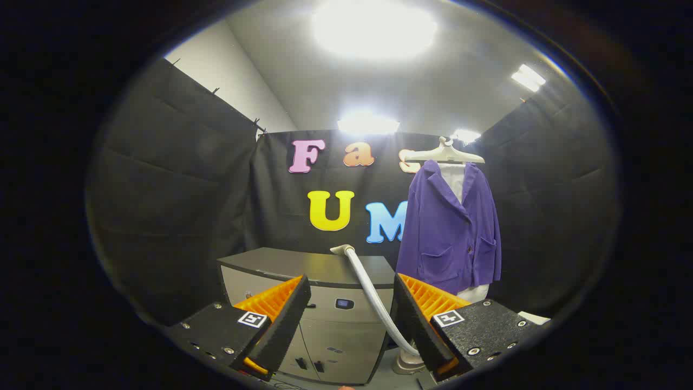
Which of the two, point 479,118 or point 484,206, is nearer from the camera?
point 484,206

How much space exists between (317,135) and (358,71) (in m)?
1.240

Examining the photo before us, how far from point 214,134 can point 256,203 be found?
62.1cm

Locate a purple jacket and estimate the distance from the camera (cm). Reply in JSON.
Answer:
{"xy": [452, 233], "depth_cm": 57.0}

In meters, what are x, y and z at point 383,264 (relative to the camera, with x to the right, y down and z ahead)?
(0.105, 0.239, 0.551)

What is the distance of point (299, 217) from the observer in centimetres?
115.8

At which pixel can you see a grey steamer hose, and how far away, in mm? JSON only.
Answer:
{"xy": [373, 295], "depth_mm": 348}

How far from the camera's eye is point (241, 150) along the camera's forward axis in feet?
3.437

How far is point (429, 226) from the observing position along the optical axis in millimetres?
589

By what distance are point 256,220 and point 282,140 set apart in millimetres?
737

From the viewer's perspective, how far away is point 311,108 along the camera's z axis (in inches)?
94.31

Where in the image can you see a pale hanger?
(444,155)

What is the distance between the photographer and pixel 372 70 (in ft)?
5.012

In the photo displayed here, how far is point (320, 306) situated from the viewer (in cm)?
37.7

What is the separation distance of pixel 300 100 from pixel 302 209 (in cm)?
204.0

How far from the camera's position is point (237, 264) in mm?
435

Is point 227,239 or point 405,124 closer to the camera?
point 227,239

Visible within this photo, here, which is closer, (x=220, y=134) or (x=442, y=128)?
(x=220, y=134)

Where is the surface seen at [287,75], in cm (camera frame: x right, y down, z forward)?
(-77.0, -174.9, 148.7)

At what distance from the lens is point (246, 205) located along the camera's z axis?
1090 mm

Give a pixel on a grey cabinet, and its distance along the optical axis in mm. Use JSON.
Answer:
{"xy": [303, 267], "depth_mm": 495}
